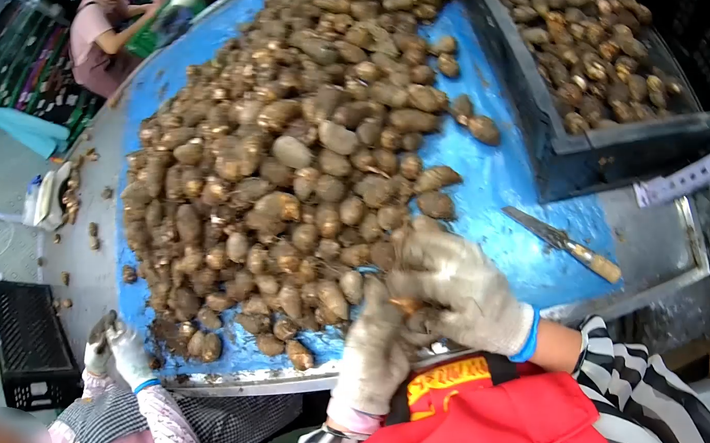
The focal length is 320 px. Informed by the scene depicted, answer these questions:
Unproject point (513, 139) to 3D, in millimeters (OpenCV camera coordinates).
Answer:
(241, -134, 436)

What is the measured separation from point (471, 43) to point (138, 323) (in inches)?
38.88

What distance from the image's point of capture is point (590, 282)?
359 millimetres

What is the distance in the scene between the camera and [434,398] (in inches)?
11.63

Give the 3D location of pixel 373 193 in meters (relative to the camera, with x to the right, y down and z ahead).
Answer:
(0.025, -0.038, 0.430)

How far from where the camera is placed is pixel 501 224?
16.70 inches

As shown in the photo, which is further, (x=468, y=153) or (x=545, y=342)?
(x=468, y=153)

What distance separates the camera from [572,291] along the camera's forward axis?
37.0 cm

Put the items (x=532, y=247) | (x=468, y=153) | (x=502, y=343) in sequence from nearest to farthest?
(x=502, y=343)
(x=532, y=247)
(x=468, y=153)

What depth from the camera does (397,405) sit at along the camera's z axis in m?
0.319

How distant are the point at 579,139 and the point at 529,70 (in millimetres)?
78

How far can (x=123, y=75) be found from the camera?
1.377m

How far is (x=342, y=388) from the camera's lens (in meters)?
0.311

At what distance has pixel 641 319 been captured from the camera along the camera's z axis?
0.741m

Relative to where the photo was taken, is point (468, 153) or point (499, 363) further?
point (468, 153)

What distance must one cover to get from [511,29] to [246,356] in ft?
2.072

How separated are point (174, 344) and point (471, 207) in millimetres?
683

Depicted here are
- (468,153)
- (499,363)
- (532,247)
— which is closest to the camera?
(499,363)

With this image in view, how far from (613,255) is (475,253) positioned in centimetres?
26.8

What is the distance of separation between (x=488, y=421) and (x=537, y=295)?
268 millimetres

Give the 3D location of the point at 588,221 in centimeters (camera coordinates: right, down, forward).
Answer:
(34.3, -0.9, 37.6)

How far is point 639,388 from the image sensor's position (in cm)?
17.6
